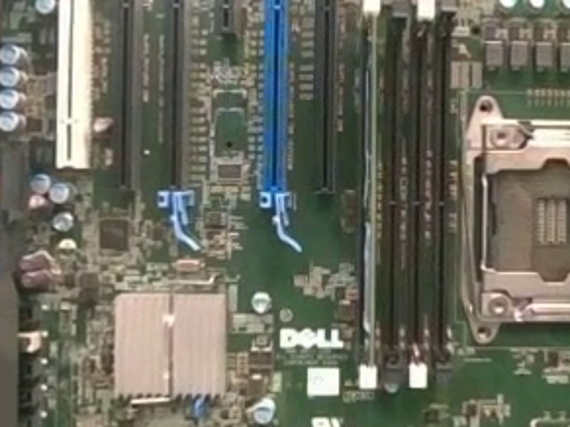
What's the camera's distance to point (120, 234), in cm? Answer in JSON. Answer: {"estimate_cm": 33.4}
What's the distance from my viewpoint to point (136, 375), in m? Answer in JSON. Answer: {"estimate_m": 0.328}
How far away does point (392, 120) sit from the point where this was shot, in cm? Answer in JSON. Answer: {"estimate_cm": 32.2}
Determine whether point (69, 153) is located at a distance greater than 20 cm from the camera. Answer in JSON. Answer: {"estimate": true}
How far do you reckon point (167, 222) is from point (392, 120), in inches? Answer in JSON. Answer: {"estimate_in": 4.1}
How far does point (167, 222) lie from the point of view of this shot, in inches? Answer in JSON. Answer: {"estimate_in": 13.1}
